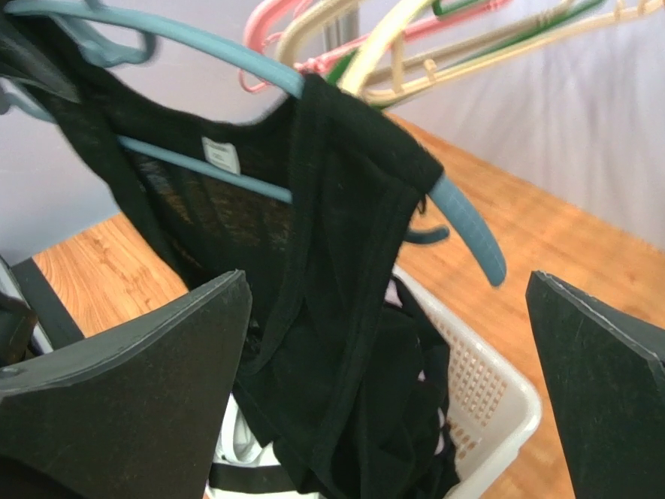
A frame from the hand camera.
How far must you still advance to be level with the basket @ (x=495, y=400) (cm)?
Around 10.5 centimetres to go.

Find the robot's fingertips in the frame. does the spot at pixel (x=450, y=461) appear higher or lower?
In the frame, the spot at pixel (x=450, y=461) appears lower than the robot's fingertips.

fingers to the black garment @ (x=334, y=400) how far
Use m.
About 0.174 metres from the black garment @ (x=334, y=400).

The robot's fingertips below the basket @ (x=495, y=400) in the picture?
No.

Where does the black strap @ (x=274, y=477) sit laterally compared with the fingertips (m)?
Around 0.088 metres to the left.

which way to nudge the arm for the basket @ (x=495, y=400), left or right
Pretty sure it's right.

